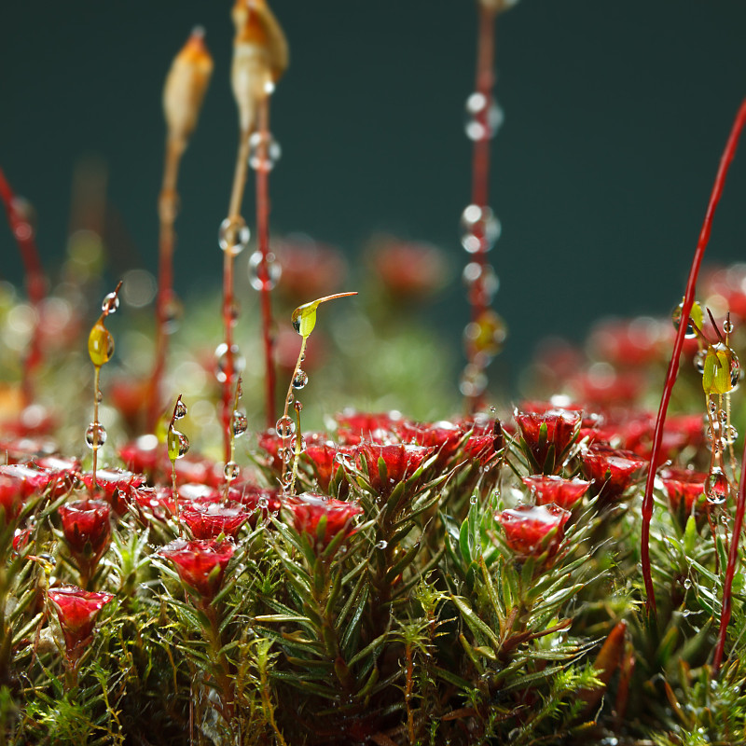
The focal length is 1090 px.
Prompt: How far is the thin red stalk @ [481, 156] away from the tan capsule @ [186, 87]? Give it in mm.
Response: 21 mm

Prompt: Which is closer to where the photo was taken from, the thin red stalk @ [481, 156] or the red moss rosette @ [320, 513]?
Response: The red moss rosette

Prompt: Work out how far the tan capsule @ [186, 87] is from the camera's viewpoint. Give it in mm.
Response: 71 mm

